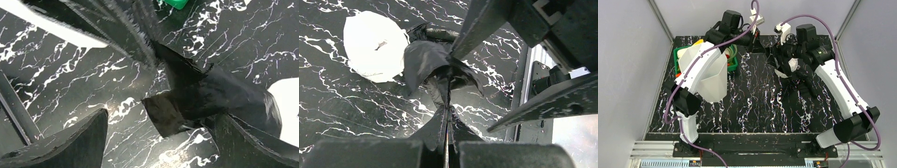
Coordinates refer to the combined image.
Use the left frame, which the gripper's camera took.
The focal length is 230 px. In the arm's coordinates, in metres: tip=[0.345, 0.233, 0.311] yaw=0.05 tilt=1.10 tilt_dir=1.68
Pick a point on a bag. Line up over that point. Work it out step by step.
Bag: pixel (220, 92)
Where the gripper would land: (183, 130)
Error right in the picture ≈ 0.035 m
Error up in the picture ≈ 0.008 m
Picture right, in the arm's axes = (cos(yaw), sin(yaw)) = (cos(0.05), sin(0.05)) = (0.999, 0.050)
Picture up, in the arm's axes = (-sin(yaw), cos(yaw)) = (-0.050, 0.999)
Move = error right × picture right + error up × picture up = 0.035 × (0.999, 0.050) + 0.008 × (-0.050, 0.999) = (0.035, 0.010) m
Goal = tip + move = (0.345, 0.233) + (0.035, 0.010) = (0.380, 0.243) m
Distance to move = √(0.035² + 0.010²) = 0.036 m
Lined up before the move (within 0.02 m)? 0.036 ≥ 0.02, so no
